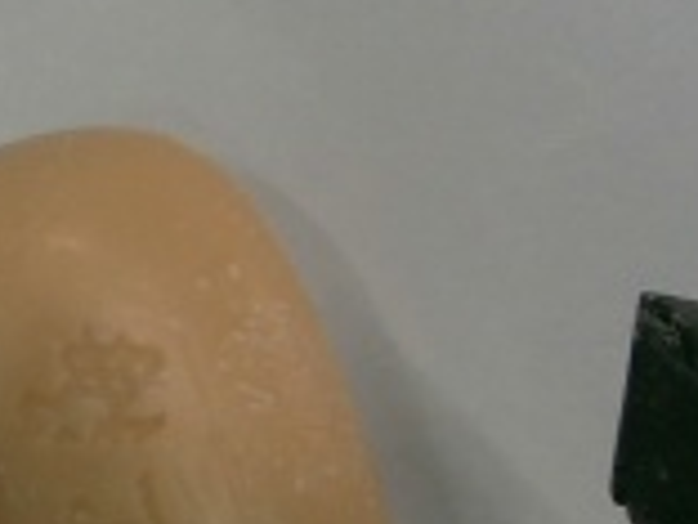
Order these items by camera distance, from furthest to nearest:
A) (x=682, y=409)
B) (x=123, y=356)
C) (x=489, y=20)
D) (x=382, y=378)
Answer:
(x=489, y=20) → (x=382, y=378) → (x=123, y=356) → (x=682, y=409)

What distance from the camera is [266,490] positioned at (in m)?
0.112

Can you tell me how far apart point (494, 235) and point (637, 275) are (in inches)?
0.84

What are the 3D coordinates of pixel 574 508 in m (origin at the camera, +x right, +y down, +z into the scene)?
(0.030, 0.034, 0.139)

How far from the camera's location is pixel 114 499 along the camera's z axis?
4.25 inches

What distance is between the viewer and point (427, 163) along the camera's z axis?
15.2 centimetres

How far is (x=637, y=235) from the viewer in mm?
153

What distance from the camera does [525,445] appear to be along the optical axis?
5.54 inches

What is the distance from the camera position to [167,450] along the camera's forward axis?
11.0 centimetres

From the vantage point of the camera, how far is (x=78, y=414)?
0.110m

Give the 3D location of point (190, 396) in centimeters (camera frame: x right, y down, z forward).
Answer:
(-1.9, 1.6, 11.3)

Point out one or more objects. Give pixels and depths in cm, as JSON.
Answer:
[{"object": "soap", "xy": [172, 503], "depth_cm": 10.8}]

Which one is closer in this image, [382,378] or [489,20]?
[382,378]

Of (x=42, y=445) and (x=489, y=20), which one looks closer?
(x=42, y=445)

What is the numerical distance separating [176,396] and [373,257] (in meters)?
0.045

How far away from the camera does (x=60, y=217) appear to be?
0.393ft

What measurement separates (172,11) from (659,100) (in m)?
0.077
